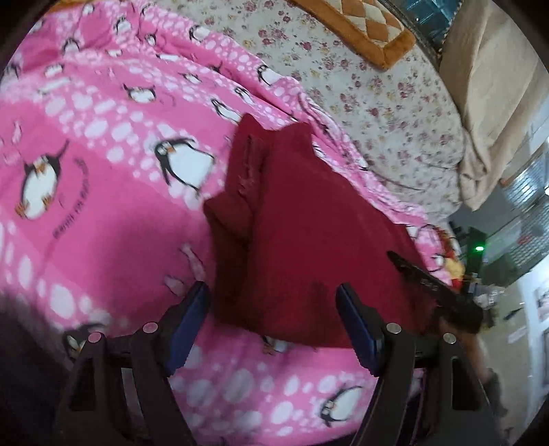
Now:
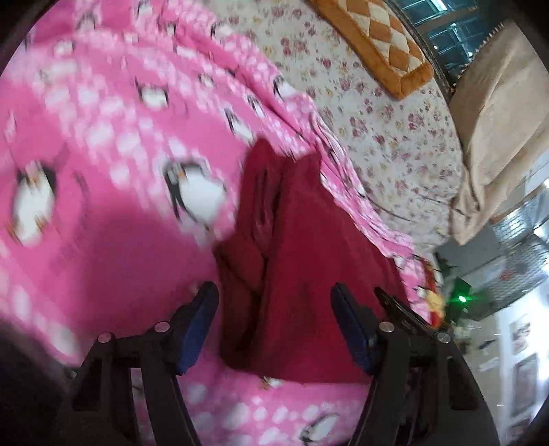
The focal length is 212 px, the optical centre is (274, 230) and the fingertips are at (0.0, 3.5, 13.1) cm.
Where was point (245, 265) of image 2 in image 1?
[233, 218]
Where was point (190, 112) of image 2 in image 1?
[177, 103]
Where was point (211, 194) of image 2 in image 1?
[200, 162]
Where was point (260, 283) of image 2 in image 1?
[248, 233]
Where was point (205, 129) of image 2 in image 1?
[192, 114]
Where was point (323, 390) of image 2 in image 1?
[340, 357]
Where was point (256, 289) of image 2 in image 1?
[244, 237]
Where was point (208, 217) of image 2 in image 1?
[197, 181]
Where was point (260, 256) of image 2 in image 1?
[248, 209]
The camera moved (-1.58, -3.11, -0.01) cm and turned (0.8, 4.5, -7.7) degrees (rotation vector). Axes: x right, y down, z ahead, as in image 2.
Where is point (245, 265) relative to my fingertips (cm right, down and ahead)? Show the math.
Same point in image 1: (233, 218)
Lens distortion: small
With the camera's turn undone = (233, 218) rotated by (-0.8, -4.5, 7.7) degrees = (217, 214)
Disparity in y = 214 - 265 = -51 px
Pixels from centre = 214 - 230 = -16 px
Depth = (focal length × move down - pixels from centre × move ahead) / disparity = (212 × (-3.11) - (-16) × (-0.01)) / (-51) = (-659.32 - 0.16) / (-51) = -659.48 / (-51) = 12.9 cm
Right of the camera = (x - centre x) × depth / focal length = (245 - 274) × 12.9 / 212 = -1.8 cm
Down from the camera = (y - centre y) × depth / focal length = (265 - 230) × 12.9 / 212 = 2.1 cm
Offset = (right, down, depth) - fingertips = (-1.8, 2.1, 12.9) - (0.0, 3.5, 13.1) = (-1.8, -1.4, -0.2) cm
If I closed now, would that point be between the fingertips? maybe
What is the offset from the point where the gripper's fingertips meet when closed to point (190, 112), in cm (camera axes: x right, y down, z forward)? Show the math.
Same point in image 1: (177, 103)
Lens distortion: too large to triangulate
Depth by eye ≈ 17.3 cm
Right of the camera ≈ -8.3 cm
Down from the camera ≈ -11.6 cm
Offset = (right, down, depth) - fingertips = (-8.3, -11.6, 17.3) - (0.0, 3.5, 13.1) = (-8.3, -15.1, 4.2) cm
If I closed now, would that point be between the fingertips? no
